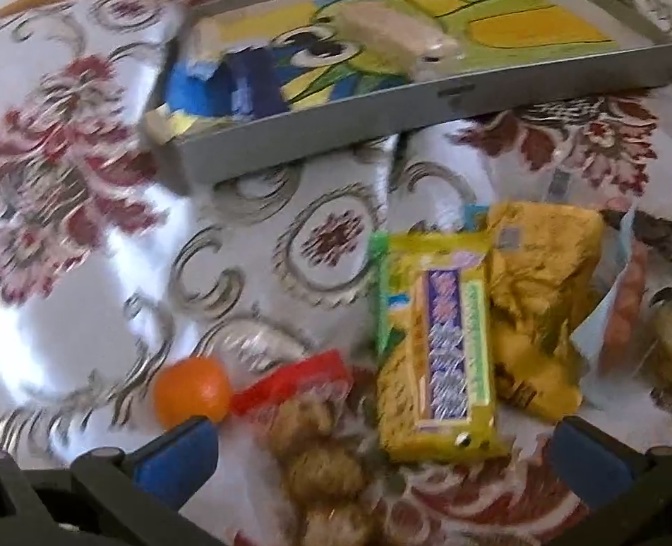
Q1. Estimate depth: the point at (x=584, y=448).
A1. about 10.8 centimeters

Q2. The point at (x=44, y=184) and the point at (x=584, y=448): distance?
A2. about 31.9 centimeters

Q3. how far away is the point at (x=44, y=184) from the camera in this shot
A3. about 29.0 centimeters

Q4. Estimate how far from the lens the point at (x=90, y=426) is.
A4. about 22.0 centimeters

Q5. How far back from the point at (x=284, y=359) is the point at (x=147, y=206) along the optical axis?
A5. about 5.9 centimeters

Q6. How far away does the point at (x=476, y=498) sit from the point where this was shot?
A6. about 19.2 centimeters

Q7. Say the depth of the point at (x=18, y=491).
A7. about 7.2 centimeters

